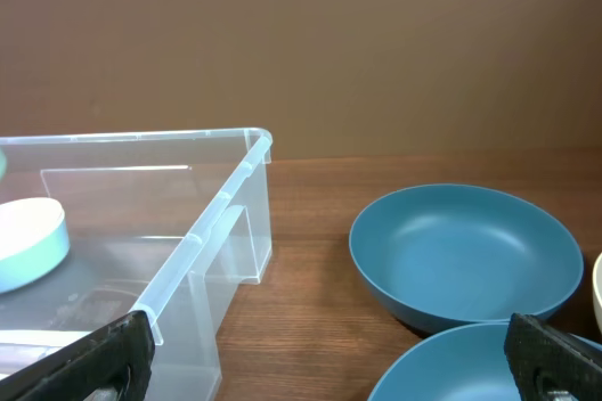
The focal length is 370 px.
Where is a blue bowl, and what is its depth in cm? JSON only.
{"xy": [468, 258], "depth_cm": 38.1}
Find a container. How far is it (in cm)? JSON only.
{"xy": [161, 191], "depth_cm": 41.5}
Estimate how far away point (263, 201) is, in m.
0.363
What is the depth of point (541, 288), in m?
0.319
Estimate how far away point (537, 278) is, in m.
0.334
